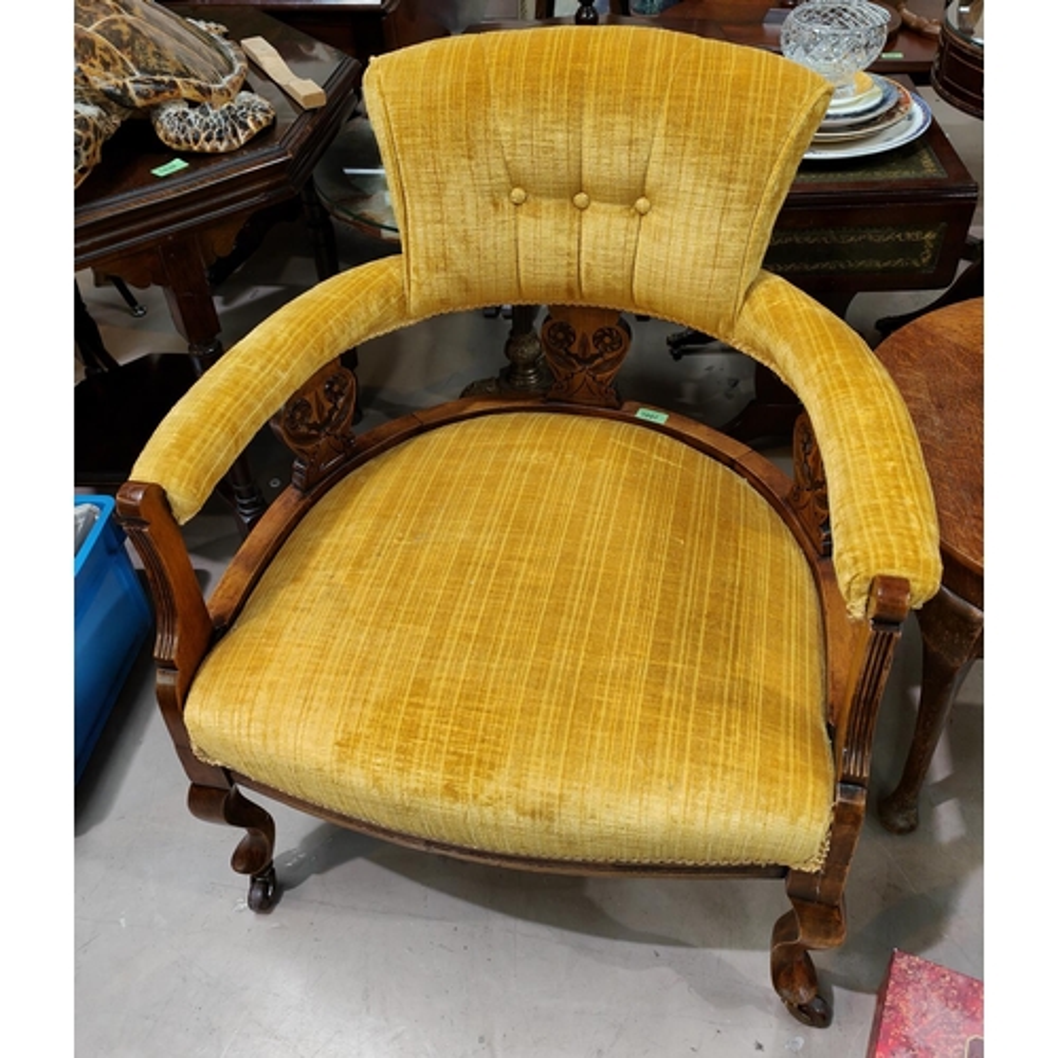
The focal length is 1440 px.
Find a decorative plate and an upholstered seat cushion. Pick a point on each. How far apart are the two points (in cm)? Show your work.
Decorative plate: pixel (879, 138), depth ≈ 178.8 cm
Upholstered seat cushion: pixel (536, 654), depth ≈ 136.8 cm
Difference in the image plane ≈ 73.9 cm
Depth difference = 178.8 - 136.8 = 42.0 cm
Distance = sqrt(difference in the image plane^2 + depth difference^2) = sqrt(73.9^2 + 42.0^2) = 85.0 cm
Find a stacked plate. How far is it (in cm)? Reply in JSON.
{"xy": [870, 121], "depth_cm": 179.0}
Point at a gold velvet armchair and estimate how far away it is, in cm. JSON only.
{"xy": [559, 511], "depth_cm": 149.1}
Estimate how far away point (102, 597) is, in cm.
180.8
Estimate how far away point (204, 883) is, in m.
1.680
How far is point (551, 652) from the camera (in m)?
1.370
